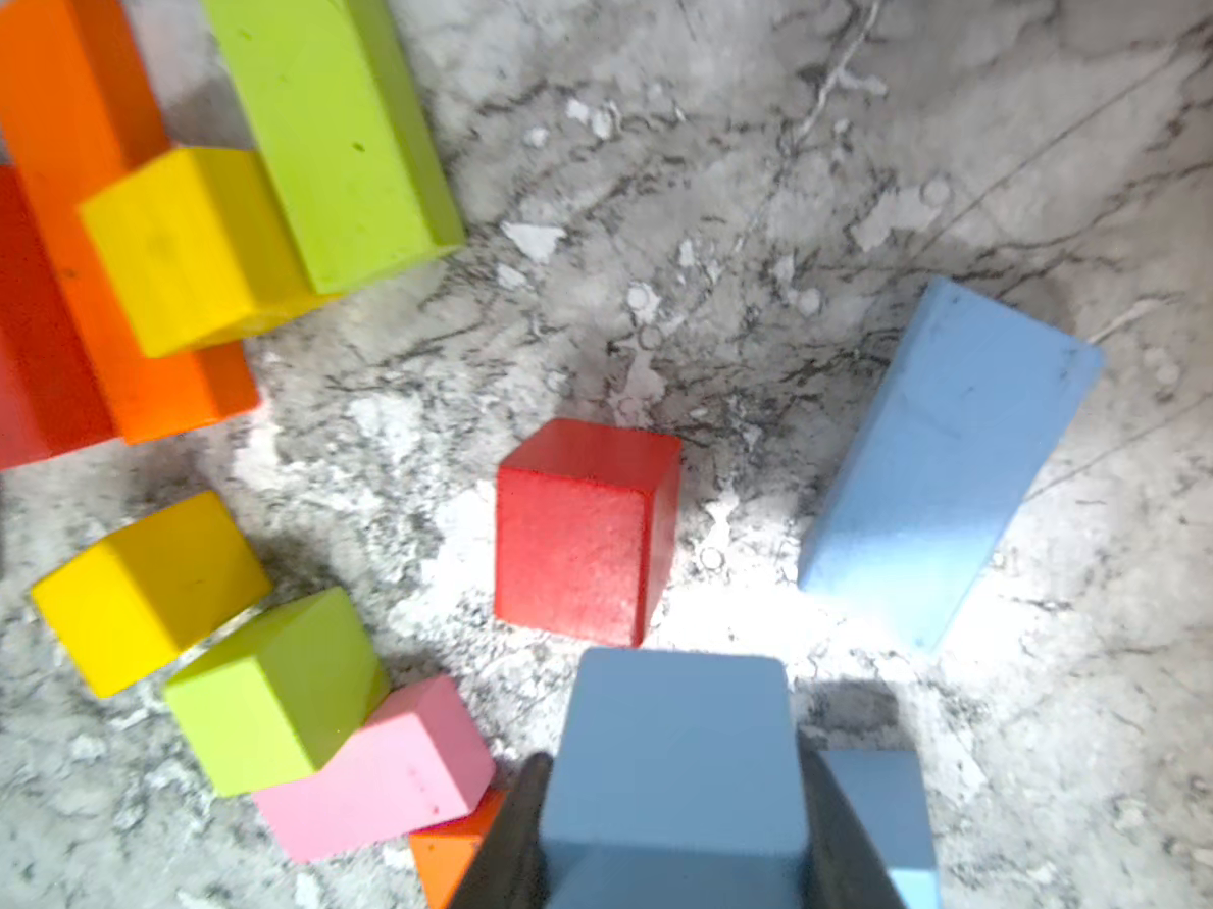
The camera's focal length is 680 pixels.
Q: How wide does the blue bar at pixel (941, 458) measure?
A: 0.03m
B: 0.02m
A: A
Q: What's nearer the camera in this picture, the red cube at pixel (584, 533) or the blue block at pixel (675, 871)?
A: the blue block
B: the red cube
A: A
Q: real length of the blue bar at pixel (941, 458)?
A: 0.06m
